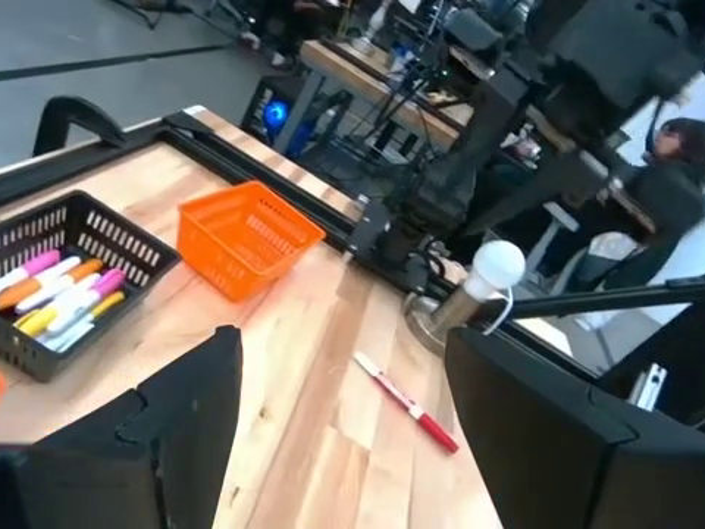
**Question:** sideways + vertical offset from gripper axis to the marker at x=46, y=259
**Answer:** left by 22.6cm / down by 7.1cm

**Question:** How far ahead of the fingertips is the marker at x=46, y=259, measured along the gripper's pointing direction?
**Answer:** 27.4cm

